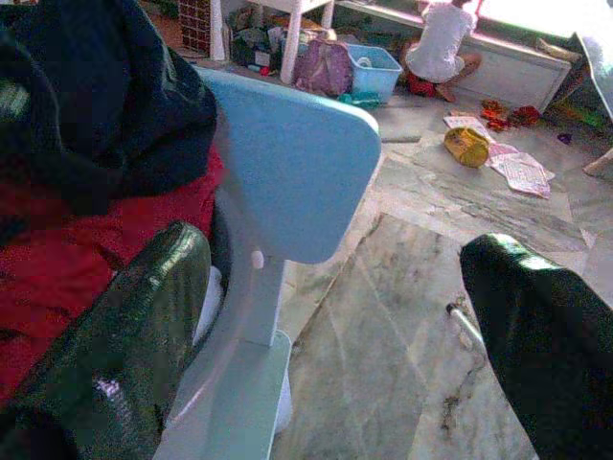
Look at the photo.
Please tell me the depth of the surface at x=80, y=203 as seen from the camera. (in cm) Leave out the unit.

26.7

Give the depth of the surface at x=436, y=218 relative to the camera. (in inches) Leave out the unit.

51.1

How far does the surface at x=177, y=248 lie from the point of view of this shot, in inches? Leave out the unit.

3.4

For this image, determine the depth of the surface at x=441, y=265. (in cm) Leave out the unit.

114.4

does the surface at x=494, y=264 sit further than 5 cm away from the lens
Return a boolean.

True

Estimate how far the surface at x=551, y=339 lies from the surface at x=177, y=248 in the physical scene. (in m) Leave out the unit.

0.075

